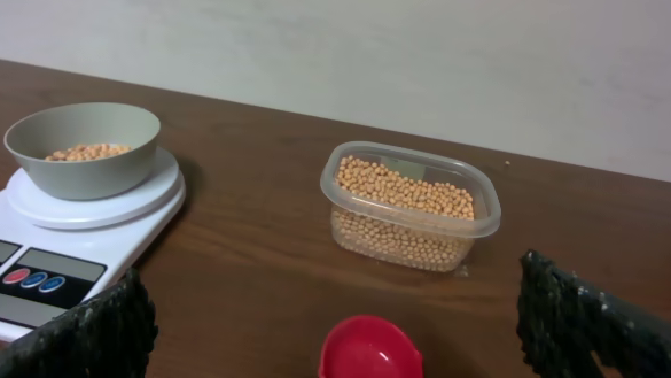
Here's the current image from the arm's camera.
<question>Give the end-effector-frame move to the scoop, all three parts. (Unit: inches) Number only. Positive means right and down and forward.</question>
<answer>(1.2, 5.8, 4.2)</answer>
<question>How far to the left or right of where the gripper is pointing is the scale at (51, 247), in inches? Number only. Count right as positive.</question>
<answer>-8.4</answer>
<question>Where does the bowl at (92, 123) sit, left or right, with respect to the gripper?</question>
<answer>left</answer>
<question>remaining gripper advance to the scale, in inches? Number only.</question>
<answer>6.4</answer>
<question>distance camera the bowl at (92, 123)
(Unit: inches) Number only.</question>
<answer>14.6</answer>
